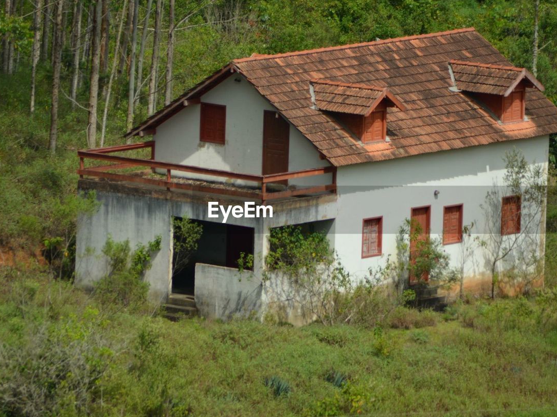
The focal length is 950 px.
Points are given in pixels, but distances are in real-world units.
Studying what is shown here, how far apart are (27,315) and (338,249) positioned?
20.5 ft

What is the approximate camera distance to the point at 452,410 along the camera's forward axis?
45.5ft

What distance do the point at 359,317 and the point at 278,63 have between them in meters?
5.82

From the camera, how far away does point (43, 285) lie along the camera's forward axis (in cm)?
1939

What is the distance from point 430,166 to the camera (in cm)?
2066

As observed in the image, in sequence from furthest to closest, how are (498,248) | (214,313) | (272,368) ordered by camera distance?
(498,248) → (214,313) → (272,368)

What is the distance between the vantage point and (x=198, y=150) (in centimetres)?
2098

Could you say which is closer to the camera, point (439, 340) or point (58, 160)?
point (439, 340)

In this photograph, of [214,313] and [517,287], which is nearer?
[214,313]

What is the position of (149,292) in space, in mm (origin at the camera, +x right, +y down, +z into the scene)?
(-2633, 1726, 19332)

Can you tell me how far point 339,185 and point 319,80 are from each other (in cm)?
269

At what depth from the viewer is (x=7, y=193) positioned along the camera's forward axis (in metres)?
21.7

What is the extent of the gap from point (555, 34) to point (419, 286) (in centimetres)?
2492

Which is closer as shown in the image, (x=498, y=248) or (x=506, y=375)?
(x=506, y=375)

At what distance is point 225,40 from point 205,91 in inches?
689

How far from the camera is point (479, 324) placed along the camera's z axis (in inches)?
729

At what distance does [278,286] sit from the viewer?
18187 mm

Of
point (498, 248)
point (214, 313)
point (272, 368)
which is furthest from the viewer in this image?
point (498, 248)

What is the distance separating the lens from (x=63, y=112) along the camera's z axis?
29.6 metres

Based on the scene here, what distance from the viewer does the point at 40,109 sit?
1155 inches

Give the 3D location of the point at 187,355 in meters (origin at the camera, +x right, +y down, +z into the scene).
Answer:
(-1.47, 2.39, 15.40)

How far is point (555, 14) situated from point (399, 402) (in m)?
31.7

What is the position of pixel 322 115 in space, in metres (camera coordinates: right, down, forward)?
(0.91, -1.95, 19.73)
